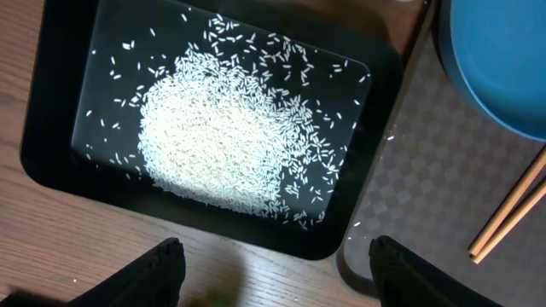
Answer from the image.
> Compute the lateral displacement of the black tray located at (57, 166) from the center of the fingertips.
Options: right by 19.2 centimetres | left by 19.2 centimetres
left by 19.2 centimetres
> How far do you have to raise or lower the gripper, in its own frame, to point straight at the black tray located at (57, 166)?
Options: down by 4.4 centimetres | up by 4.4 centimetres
down by 4.4 centimetres
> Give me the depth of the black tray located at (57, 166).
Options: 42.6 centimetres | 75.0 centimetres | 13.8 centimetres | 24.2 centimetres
24.2 centimetres
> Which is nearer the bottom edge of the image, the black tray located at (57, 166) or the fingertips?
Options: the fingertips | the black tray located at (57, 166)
the fingertips
